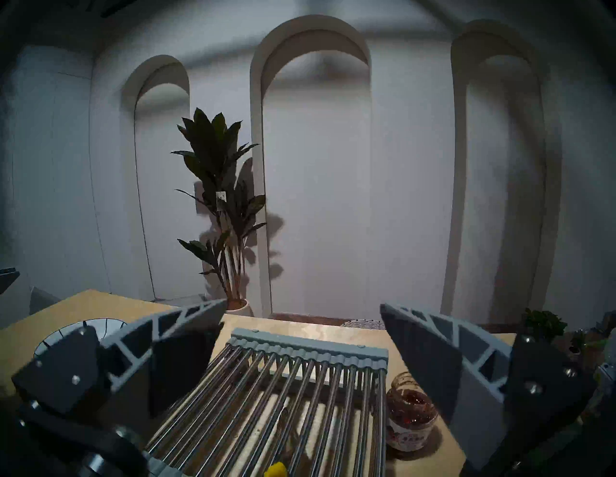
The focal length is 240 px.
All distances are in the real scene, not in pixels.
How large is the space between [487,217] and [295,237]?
1.390m

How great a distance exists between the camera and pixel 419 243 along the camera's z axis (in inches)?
56.89

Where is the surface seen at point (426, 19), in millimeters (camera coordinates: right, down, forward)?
(760, -1368, 1149)

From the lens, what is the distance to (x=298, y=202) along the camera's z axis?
1757mm

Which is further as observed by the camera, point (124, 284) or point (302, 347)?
point (124, 284)

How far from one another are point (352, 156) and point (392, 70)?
0.584 meters

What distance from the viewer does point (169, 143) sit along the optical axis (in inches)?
73.55

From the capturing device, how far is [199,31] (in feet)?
4.738

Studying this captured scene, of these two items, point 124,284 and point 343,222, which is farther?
point 124,284

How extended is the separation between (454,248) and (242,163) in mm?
1603

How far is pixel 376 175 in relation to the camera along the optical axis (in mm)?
1421

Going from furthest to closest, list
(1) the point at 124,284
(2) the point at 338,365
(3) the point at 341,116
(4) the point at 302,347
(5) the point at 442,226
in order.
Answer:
(1) the point at 124,284, (3) the point at 341,116, (5) the point at 442,226, (4) the point at 302,347, (2) the point at 338,365

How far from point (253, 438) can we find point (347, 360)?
0.147 meters

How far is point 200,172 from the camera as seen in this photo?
55.93 inches

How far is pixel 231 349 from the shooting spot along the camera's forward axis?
12.26 inches

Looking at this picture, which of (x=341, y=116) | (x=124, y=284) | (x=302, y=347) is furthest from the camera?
(x=124, y=284)

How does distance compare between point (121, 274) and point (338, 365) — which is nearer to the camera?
point (338, 365)

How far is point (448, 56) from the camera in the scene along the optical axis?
3.870ft

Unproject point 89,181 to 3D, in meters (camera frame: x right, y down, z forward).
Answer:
(-2.024, -0.538, 1.873)

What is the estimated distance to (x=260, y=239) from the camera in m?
1.755

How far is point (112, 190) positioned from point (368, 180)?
2.197 meters

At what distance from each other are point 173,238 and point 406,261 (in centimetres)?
192.9

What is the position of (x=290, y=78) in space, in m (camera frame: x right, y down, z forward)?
(-0.105, -1.159, 1.582)
